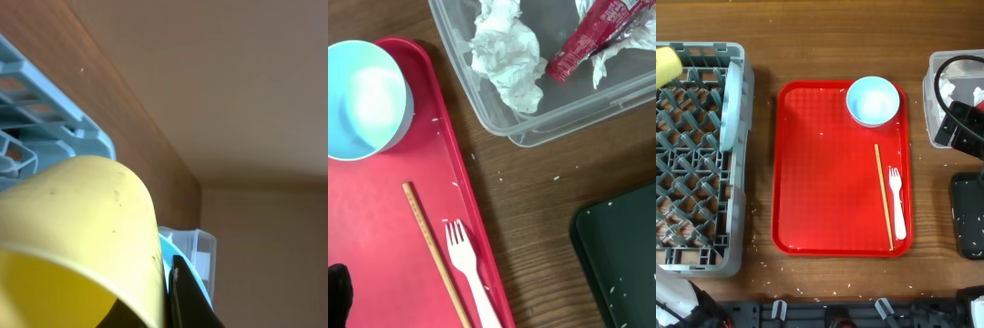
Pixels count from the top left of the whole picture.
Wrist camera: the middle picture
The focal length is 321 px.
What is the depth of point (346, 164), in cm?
36.0
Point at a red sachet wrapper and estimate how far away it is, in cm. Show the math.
Position in the image: (611, 16)
Opposite edges: (590, 7), (616, 38)
Apparent size = √((616 - 590)² + (38 - 7)²) = 40 px
Physical size ≈ 3.9 cm
Depth = focal length × physical size / apparent size = 321 × 3.9 / 40 = 31.3 cm
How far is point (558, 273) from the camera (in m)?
0.323
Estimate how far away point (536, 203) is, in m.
0.329
